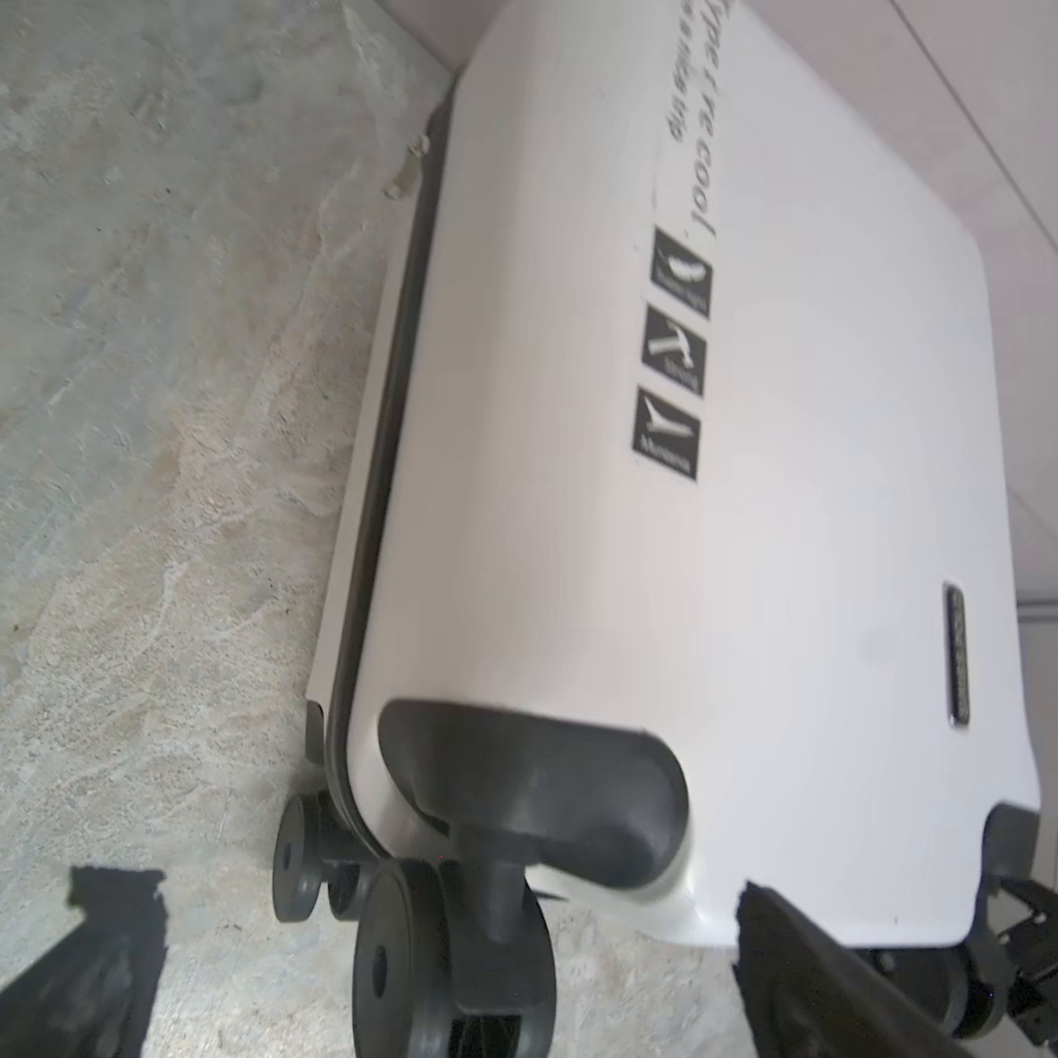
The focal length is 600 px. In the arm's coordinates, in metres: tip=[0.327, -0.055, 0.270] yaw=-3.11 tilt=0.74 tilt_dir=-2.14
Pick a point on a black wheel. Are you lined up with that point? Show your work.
Black wheel: pixel (434, 966)
Spot straight below the gripper: (219, 726)
Error right in the picture ≈ 0.028 m
Error up in the picture ≈ -0.039 m
Picture right, in the arm's axes = (cos(yaw), sin(yaw)) = (cos(-3.11), sin(-3.11)) = (-1.000, -0.032)
Picture up, in the arm's axes = (-sin(yaw), cos(yaw)) = (0.032, -1.000)
Move = error right * picture right + error up * picture up = 0.028 * (-1.000, -0.032) + (-0.039) * (0.032, -1.000) = (-0.029, 0.038) m
Target = tip + move = (0.327, -0.055) + (-0.029, 0.038) = (0.298, -0.017) m
Distance to move = sqrt((-0.029)^2 + 0.038^2) = 0.048 m
Lined up (within 0.02 m)? 0.048 >= 0.02, so no
